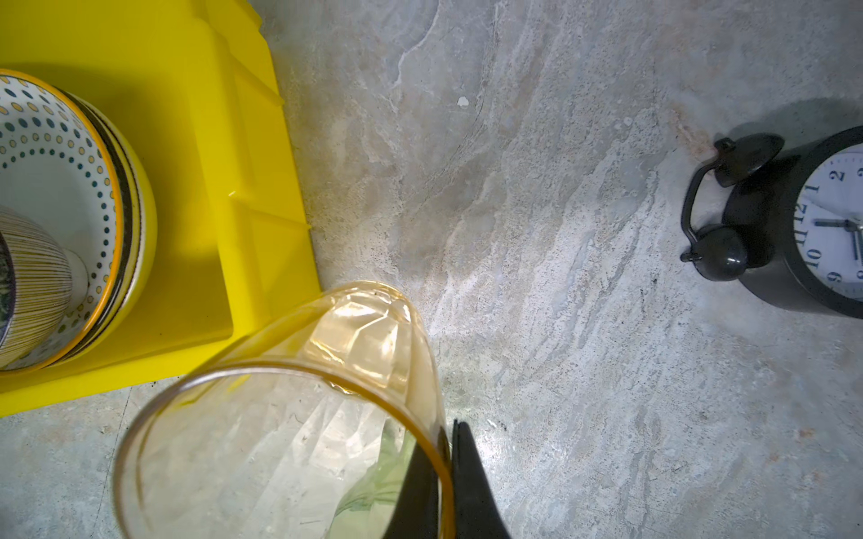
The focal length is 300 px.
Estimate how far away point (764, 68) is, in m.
0.212
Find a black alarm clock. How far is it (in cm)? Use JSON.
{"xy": [786, 242], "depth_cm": 17.7}
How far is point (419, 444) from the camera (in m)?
0.079
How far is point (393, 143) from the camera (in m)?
0.243
